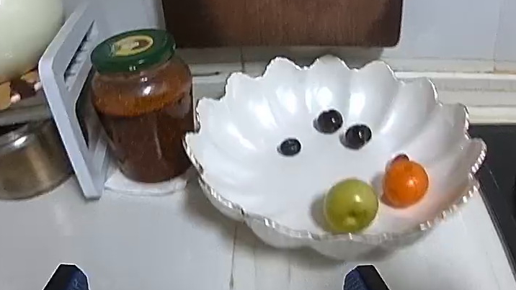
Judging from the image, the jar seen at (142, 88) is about 15.7 cm long.
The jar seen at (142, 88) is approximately 9.4 cm in width.
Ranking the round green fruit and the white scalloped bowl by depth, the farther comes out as the white scalloped bowl.
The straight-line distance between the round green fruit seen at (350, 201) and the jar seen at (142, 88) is 21.1 cm.
